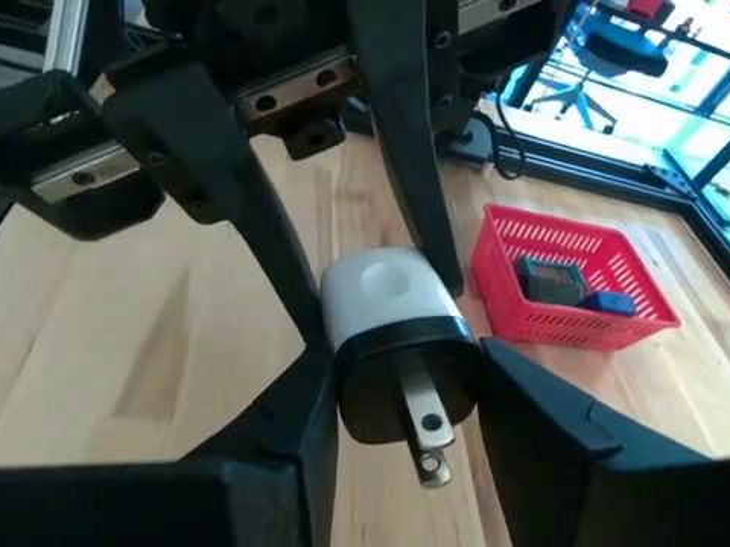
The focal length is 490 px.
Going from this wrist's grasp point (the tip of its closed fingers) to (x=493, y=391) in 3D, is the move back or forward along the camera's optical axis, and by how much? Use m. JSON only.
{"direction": "back", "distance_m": 0.020}

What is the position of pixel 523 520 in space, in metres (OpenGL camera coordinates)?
(0.026, -0.040, -0.079)

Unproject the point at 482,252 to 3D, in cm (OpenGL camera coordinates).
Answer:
(10.2, 1.8, -42.3)

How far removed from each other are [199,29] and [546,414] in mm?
128

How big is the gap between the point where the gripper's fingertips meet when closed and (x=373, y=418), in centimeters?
1.7

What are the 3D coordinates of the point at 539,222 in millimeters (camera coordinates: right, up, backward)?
(158, 46, -443)

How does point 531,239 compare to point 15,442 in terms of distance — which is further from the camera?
point 531,239

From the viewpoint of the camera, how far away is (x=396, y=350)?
93mm

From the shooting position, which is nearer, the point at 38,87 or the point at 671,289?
the point at 38,87

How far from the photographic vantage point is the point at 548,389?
7.8 centimetres

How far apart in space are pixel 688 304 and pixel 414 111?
522 millimetres

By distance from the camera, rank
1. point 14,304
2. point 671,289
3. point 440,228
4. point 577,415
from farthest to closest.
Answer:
point 671,289, point 14,304, point 440,228, point 577,415

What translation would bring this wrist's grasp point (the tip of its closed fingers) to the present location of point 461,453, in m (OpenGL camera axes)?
(0.051, -0.098, -0.207)

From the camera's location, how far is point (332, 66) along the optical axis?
5.76 inches

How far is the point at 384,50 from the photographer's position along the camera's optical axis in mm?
125

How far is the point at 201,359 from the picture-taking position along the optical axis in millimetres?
307

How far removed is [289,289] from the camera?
0.12 meters

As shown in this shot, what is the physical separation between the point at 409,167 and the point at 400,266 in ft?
0.09

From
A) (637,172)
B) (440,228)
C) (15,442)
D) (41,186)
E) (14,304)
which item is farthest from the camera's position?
(637,172)

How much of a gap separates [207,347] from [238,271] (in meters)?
0.07

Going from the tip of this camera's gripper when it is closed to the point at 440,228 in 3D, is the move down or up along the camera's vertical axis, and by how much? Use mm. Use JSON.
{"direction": "up", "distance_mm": 30}

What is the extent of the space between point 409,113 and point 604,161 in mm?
628

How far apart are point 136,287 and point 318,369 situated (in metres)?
0.28

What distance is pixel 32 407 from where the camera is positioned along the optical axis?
25.7 cm

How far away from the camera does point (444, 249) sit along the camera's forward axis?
0.12m

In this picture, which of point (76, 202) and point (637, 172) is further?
point (637, 172)

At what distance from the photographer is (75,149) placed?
144 millimetres
